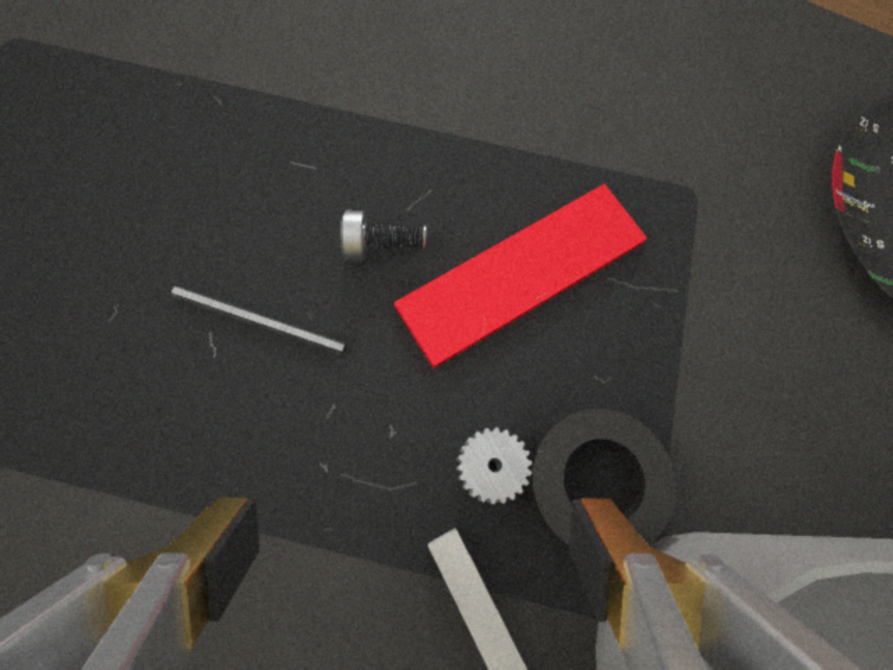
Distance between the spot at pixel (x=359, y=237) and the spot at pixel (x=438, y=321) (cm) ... 5.0 centimeters
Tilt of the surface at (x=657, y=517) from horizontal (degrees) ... 0 degrees
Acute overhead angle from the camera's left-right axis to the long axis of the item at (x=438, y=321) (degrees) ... 32 degrees
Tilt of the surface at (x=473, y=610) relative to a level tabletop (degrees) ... 0 degrees
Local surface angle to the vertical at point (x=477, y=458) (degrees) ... 90 degrees
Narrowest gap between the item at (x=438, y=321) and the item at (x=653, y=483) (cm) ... 4.8 centimeters
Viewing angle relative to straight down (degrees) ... 16 degrees
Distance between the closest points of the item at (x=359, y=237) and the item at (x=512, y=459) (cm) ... 8.4 centimeters
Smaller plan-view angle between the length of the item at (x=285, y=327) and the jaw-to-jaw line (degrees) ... 19 degrees
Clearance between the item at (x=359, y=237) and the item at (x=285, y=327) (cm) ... 3.5 centimeters
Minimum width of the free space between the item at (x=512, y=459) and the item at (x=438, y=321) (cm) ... 3.4 centimeters
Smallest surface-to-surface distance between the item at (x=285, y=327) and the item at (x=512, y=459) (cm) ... 6.6 centimeters
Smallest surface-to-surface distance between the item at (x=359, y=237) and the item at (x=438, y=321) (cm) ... 1.4 centimeters
